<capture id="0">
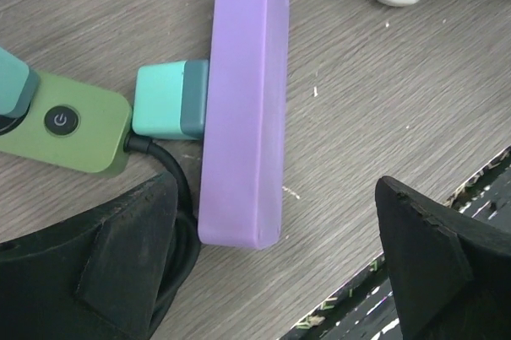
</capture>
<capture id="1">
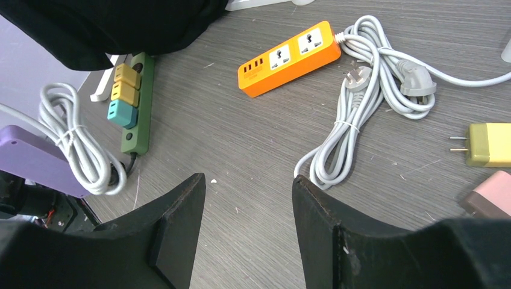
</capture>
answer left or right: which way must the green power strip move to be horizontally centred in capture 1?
Right
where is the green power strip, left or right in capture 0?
Left
